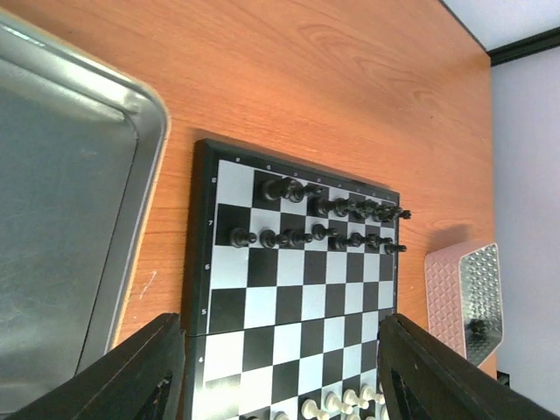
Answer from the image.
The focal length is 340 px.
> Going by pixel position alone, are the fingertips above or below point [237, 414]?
The fingertips appear above point [237, 414] in the picture.
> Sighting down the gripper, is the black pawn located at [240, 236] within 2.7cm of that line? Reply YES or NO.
NO
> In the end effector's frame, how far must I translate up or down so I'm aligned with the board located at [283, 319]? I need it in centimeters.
It's 13.5cm down in the gripper's frame.
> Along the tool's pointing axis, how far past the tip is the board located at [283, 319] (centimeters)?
It's 15.4cm.
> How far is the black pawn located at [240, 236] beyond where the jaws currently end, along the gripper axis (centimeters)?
Approx. 15.2cm.
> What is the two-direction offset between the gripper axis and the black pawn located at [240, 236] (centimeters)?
It's 3.1cm left and 5.3cm down.
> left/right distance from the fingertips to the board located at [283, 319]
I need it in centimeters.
I'd say 0.2cm right.
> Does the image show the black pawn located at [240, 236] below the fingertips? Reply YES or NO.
NO.
